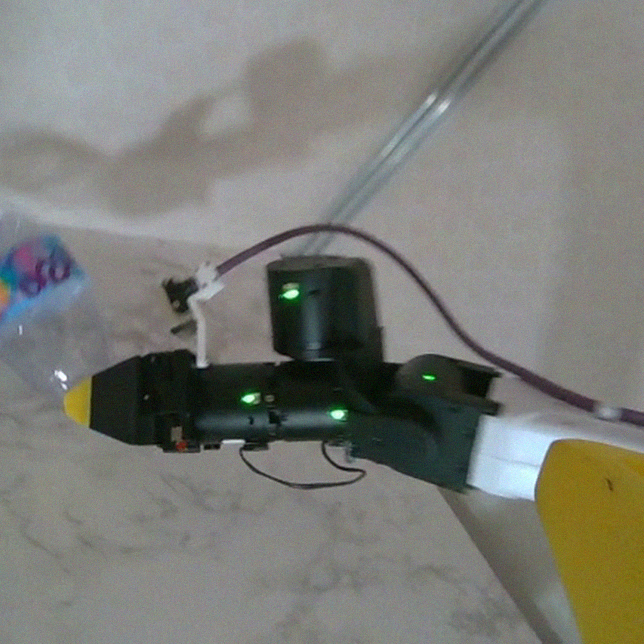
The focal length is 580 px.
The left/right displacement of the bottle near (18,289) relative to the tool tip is eighteen centimetres left.
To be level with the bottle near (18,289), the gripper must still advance thirty-two centimetres.
